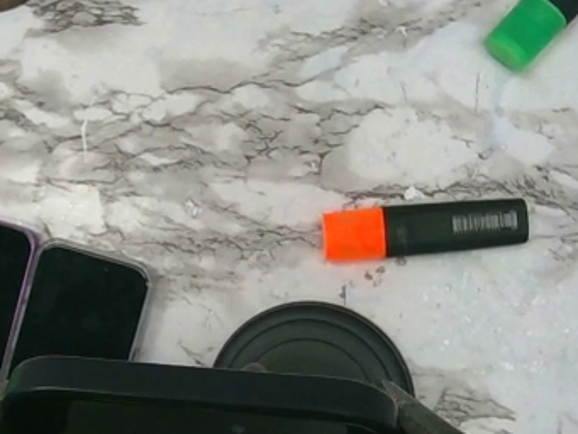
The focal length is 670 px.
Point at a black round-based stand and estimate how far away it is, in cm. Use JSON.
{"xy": [300, 338], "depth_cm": 35.9}
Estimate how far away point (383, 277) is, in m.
0.364
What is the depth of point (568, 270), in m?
0.347
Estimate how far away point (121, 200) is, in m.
0.393
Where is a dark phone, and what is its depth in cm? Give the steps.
Pixel: (85, 300)
Endpoints: (27, 302), (137, 332)
Size in the image = √((137 - 27)² + (332 - 302)²) = 114 px
Real size ≈ 7.0 cm
Depth = focal length × real size / size in the image = 670 × 7.0 / 114 = 41.1 cm
